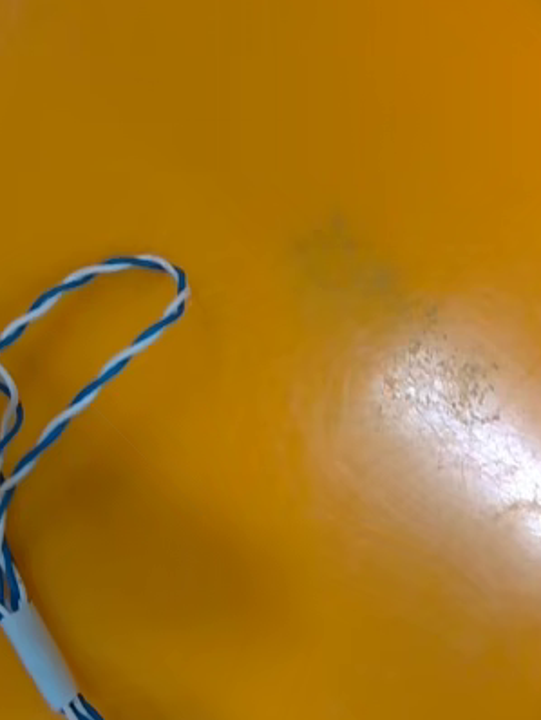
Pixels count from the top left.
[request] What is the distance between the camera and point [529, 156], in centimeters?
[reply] Depth: 13.6 cm.
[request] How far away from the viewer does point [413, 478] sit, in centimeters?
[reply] Point [413, 478] sits about 14.0 cm away.
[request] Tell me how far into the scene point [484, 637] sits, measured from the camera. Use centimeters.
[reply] I'd estimate 14.7 cm.
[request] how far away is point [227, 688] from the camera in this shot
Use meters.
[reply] Approximately 0.138 m.
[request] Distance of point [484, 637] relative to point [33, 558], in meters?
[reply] ~0.093 m
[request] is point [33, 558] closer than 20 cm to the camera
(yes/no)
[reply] Yes
